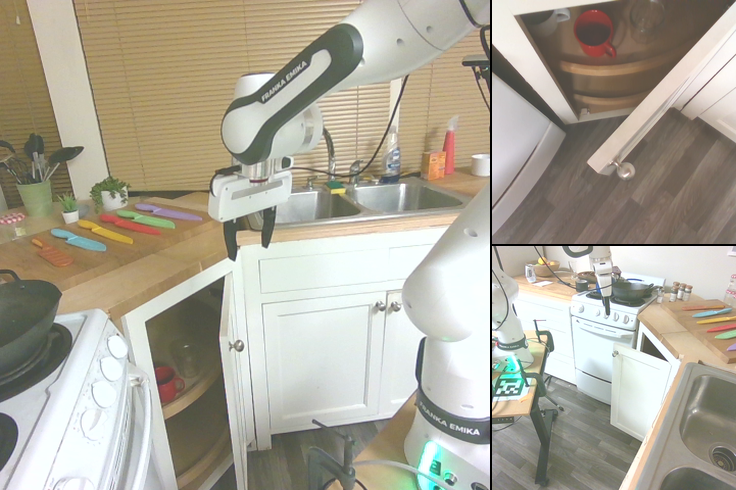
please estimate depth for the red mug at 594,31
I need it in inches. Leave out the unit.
30.3

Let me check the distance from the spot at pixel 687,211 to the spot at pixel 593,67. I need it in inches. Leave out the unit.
26.7

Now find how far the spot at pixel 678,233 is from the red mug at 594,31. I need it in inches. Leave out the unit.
30.3

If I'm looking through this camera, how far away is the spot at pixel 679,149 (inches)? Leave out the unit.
46.1

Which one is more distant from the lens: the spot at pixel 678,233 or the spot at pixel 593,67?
spot at pixel 678,233

